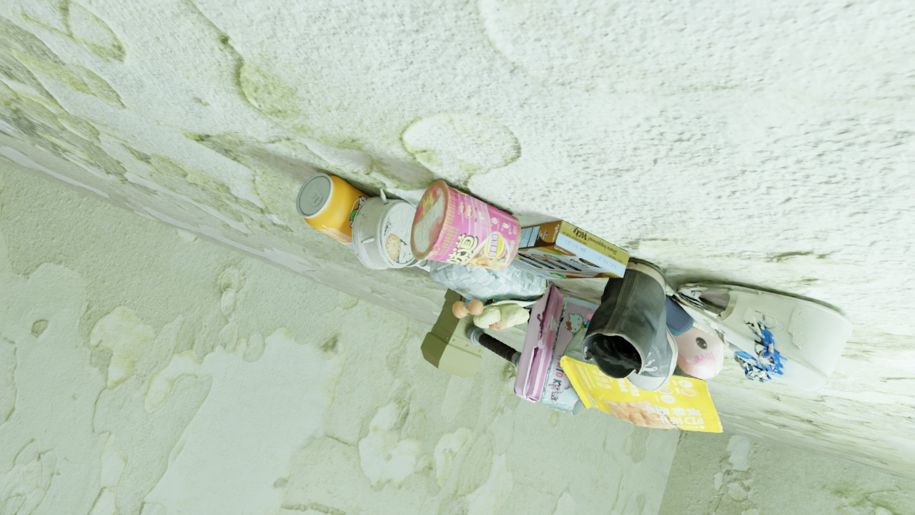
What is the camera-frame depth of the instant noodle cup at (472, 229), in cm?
78.4
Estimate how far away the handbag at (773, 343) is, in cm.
80.7
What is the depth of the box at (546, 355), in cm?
113.2
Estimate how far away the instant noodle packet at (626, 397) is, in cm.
102.1
